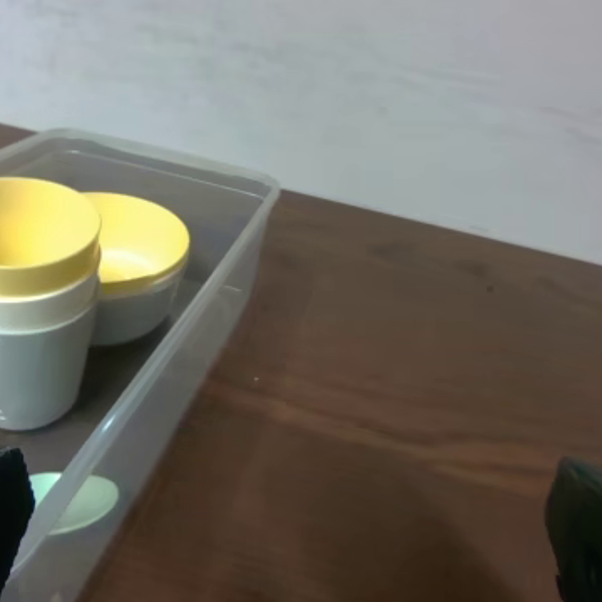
Q: lateral offset of the yellow bowl seen at <9, 228> from the end effector's fingertips.
Left 0.134 meters
is the gripper right of the white cup seen at <20, 367>
True or false?
True
